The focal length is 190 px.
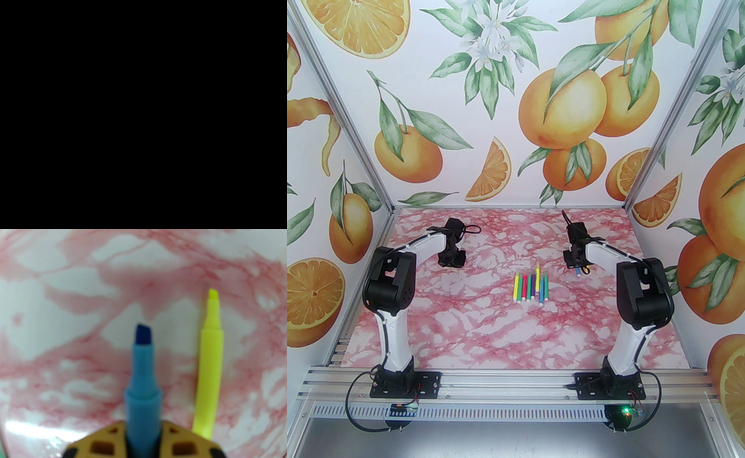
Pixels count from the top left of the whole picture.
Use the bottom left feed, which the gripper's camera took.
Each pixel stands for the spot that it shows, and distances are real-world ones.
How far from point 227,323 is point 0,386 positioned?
168 millimetres

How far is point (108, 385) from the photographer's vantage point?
0.362 ft

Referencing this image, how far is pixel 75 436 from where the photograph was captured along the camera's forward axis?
4.30 inches

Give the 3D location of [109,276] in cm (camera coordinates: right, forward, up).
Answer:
(-2.0, 10.4, 4.0)

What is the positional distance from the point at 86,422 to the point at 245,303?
143 mm

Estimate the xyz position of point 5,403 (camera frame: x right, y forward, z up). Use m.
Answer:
(-0.100, 0.098, -0.044)

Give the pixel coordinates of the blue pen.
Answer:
[142,384]

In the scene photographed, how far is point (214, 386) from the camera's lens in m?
0.109

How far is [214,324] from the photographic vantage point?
0.353 feet

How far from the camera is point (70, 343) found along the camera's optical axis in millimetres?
104

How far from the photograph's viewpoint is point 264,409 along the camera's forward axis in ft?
0.458

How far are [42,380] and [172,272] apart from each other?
108 millimetres

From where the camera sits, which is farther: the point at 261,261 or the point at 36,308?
the point at 261,261

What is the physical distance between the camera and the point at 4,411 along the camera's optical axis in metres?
0.098

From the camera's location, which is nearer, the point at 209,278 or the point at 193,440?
the point at 193,440

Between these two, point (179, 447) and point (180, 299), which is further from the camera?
point (180, 299)

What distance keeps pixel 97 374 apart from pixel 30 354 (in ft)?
0.150

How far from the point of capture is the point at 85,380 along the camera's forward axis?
0.108 metres
